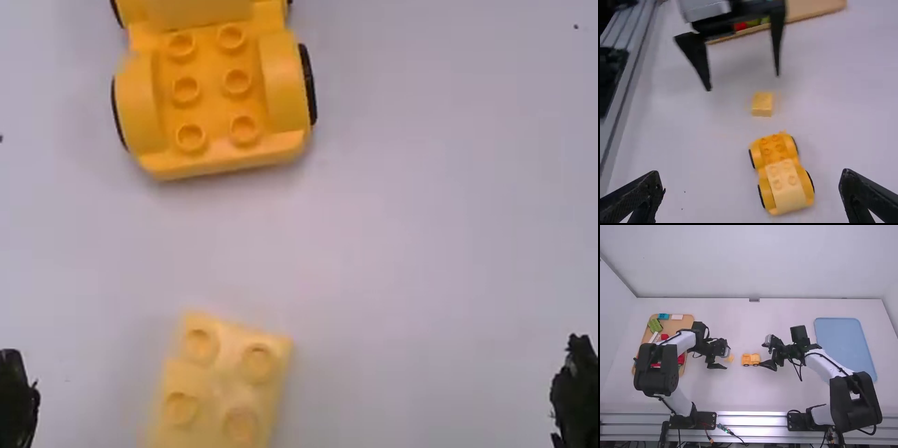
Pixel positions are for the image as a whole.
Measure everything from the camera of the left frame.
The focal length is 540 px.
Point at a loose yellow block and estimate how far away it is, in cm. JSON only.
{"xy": [212, 416], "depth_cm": 13.9}
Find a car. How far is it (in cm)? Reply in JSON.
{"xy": [283, 78], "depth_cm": 15.5}
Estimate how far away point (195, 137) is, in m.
0.16
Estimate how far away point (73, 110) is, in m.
0.19
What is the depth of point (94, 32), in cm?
19.9
